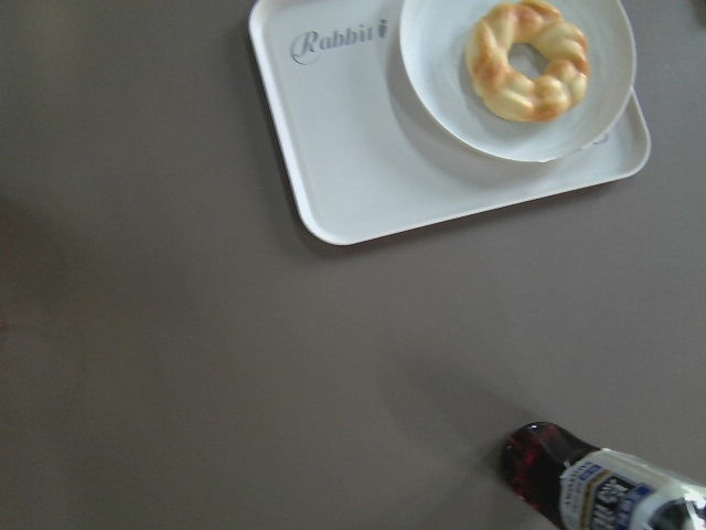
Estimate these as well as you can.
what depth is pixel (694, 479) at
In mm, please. 419 mm.
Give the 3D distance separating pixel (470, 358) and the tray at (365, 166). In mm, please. 180 mm.
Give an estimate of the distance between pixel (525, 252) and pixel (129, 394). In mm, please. 338 mm.
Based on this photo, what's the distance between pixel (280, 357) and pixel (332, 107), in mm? 211 mm.
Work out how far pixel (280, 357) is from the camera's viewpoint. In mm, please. 407 mm.
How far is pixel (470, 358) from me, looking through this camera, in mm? 418 mm.
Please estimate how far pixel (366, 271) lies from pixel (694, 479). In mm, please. 320 mm.
